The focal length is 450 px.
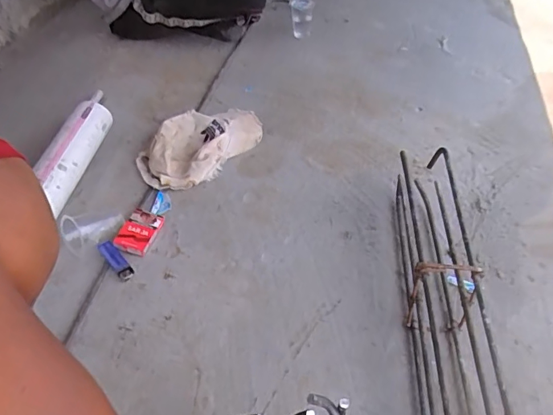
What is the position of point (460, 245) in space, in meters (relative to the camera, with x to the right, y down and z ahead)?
(0.329, 0.069, 0.793)

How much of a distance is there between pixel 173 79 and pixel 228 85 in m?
0.155

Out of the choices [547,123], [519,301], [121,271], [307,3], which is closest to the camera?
[519,301]

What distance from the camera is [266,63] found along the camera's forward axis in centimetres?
137.9

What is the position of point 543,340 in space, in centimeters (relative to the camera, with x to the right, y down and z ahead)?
(40.1, 20.0, 65.7)

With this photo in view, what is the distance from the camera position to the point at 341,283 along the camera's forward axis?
74.1 cm

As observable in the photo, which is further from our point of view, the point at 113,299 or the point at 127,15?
the point at 127,15

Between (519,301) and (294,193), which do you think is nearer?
(519,301)

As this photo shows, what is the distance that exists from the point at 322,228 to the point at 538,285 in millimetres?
378

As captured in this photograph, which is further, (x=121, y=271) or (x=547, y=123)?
(x=547, y=123)

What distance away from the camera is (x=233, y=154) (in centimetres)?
101.2

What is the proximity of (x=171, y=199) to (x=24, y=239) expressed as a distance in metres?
0.621

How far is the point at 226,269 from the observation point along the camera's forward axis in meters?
0.771

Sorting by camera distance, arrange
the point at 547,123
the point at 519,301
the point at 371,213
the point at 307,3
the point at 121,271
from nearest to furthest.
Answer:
the point at 519,301, the point at 121,271, the point at 371,213, the point at 547,123, the point at 307,3

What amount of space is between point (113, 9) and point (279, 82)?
585 millimetres

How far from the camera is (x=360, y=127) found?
1.049 metres

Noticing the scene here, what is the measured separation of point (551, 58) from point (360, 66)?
576 millimetres

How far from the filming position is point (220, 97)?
1.218m

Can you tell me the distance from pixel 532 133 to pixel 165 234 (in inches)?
33.10

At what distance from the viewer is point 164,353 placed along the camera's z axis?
67.8 cm

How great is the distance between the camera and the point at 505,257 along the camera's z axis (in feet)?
2.518

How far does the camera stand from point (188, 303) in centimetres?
73.0

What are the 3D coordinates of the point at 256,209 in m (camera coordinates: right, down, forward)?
(-0.038, 0.004, 0.877)
